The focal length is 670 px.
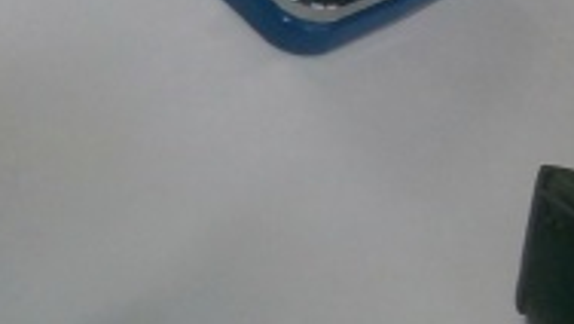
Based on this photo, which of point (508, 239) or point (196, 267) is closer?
point (196, 267)

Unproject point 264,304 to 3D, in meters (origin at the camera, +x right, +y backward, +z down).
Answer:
(-0.006, -0.160, 0.034)

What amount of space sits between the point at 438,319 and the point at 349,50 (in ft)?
0.317

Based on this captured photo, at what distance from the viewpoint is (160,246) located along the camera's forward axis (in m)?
0.161

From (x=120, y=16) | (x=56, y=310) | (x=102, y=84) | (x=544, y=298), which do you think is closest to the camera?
(x=544, y=298)

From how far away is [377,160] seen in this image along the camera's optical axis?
0.201m

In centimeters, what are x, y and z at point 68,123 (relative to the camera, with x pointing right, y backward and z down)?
(-6.0, -17.6, -1.1)

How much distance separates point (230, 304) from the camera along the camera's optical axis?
0.157 m

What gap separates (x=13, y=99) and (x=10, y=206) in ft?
0.117

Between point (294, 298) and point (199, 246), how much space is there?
2.6cm

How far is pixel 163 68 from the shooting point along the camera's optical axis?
0.199 metres

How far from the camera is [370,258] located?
0.178 meters

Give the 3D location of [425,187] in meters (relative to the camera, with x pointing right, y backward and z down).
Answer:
(0.039, -0.200, 0.007)

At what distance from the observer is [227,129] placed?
191 millimetres

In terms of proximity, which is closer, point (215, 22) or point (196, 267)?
point (196, 267)

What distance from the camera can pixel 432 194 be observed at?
0.200 meters

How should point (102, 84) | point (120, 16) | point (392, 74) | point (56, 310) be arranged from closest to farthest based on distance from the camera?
point (56, 310) → point (102, 84) → point (120, 16) → point (392, 74)

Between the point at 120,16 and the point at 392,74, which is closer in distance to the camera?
the point at 120,16

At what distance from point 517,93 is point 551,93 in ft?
0.045

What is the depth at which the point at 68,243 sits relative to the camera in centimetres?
15.4

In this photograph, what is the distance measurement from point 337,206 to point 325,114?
34 mm

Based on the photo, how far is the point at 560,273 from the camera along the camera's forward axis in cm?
9.2
